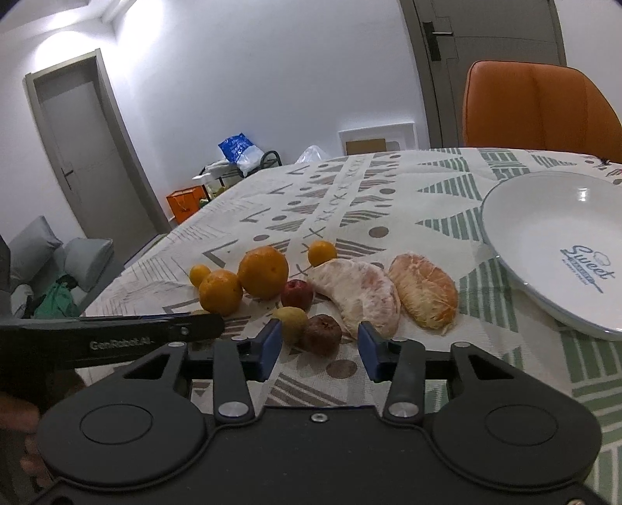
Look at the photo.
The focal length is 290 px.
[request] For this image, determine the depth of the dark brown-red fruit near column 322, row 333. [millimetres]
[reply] 172
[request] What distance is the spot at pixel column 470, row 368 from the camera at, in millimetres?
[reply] 70
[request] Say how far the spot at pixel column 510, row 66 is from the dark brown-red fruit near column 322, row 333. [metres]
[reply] 0.77
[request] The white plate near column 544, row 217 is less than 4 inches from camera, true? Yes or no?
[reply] No
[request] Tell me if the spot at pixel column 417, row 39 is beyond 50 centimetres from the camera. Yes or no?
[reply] Yes
